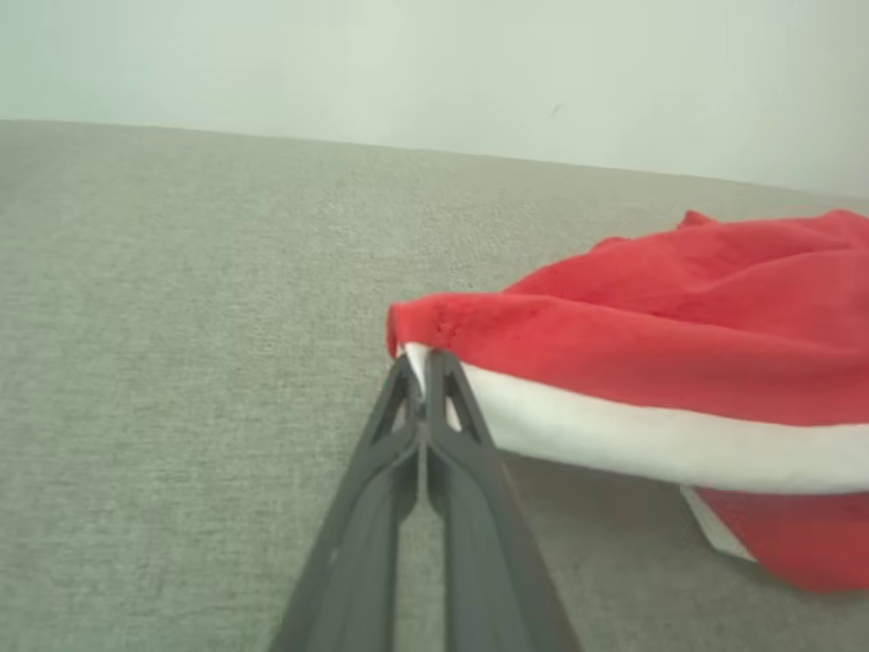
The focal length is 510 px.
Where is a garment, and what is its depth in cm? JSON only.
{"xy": [794, 360], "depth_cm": 13.5}
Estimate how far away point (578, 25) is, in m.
0.50
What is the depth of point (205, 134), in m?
0.34
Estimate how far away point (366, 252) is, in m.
0.24
